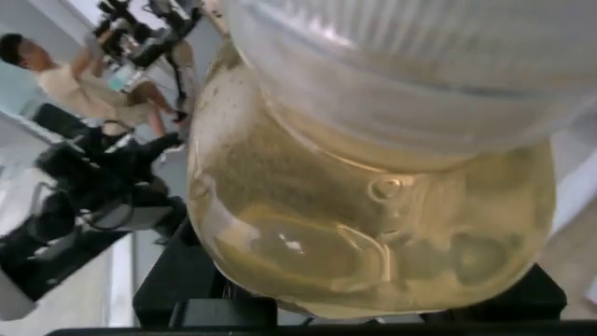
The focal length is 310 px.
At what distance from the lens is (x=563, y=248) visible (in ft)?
1.23

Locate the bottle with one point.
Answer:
[374, 187]

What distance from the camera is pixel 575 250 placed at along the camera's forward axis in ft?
1.22

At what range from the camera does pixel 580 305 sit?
1.114 ft
